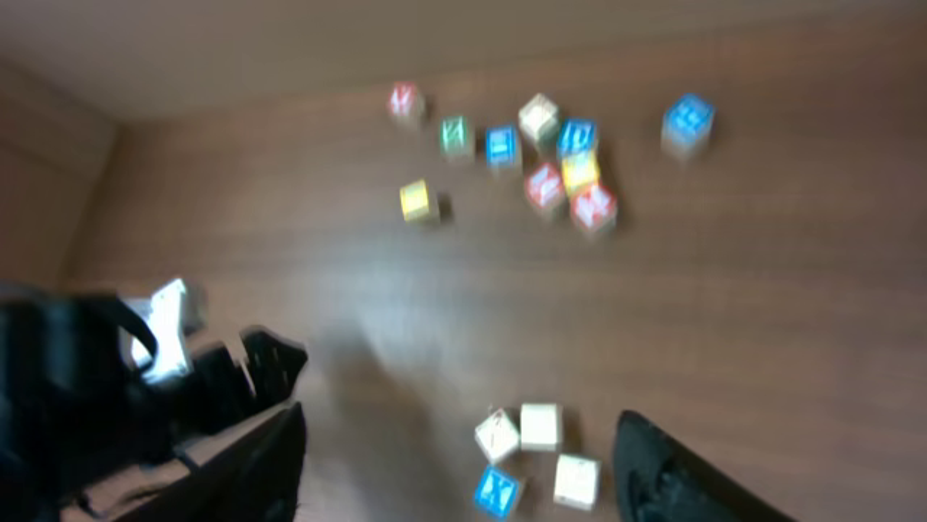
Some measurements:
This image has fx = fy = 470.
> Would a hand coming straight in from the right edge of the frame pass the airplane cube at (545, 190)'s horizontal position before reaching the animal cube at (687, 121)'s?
no
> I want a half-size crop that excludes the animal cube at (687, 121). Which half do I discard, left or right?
right
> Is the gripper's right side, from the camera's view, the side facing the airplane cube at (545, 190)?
yes
